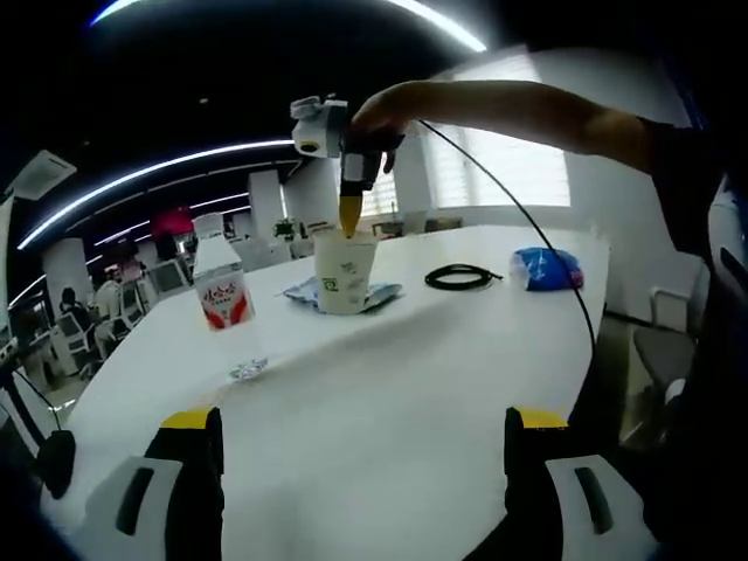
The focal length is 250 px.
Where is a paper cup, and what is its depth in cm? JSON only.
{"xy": [344, 260], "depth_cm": 23.6}
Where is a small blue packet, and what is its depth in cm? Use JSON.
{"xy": [539, 269], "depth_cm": 35.8}
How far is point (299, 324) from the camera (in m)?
0.37
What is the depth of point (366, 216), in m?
4.32
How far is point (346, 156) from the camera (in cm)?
24.6
